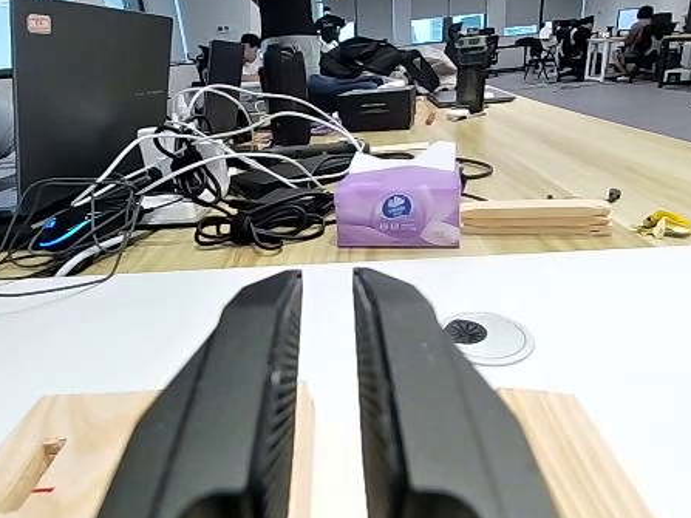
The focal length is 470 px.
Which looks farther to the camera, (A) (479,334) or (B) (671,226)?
(B) (671,226)

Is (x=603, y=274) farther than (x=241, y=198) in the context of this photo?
No

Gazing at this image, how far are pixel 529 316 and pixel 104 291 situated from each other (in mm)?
341

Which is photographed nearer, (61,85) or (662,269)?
(662,269)

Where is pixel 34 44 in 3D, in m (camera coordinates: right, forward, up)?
(-0.324, 0.474, 0.224)

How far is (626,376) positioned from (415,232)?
22.7 cm

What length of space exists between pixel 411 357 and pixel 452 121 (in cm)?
117.7

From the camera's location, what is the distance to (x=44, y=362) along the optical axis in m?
0.305

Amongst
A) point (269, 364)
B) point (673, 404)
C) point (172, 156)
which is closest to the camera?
point (269, 364)

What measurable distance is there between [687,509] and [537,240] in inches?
11.61

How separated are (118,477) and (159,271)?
42.4cm

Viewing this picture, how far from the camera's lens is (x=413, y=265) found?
16.07 inches

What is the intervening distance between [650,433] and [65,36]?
24.89 inches

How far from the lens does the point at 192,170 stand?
0.582 metres

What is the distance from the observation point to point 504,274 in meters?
0.380

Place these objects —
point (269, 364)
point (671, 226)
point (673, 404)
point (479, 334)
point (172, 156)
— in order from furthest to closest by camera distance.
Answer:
point (172, 156), point (671, 226), point (479, 334), point (673, 404), point (269, 364)

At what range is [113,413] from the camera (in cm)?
21.8

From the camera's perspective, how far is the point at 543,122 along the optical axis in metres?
1.036

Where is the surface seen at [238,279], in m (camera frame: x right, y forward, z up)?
(-0.093, 0.406, -0.018)

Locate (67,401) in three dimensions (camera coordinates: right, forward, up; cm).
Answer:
(-13.7, 22.7, -7.0)

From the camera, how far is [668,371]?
26.5cm

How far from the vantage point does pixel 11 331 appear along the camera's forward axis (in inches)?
13.63

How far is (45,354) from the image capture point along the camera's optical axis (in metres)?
0.315
